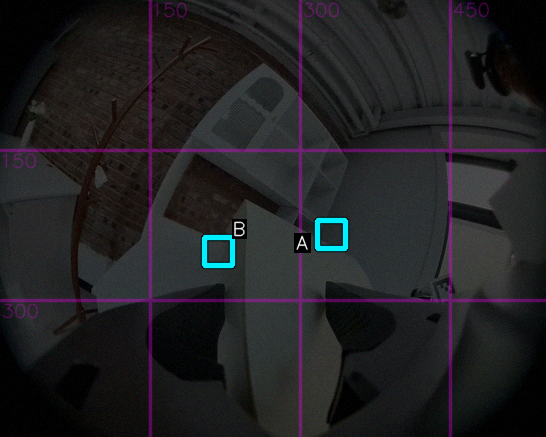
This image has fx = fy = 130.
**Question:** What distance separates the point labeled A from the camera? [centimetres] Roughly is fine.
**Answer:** ~123cm

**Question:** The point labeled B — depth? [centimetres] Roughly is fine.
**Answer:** ~83cm

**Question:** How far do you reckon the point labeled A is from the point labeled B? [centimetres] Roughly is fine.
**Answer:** ~104cm

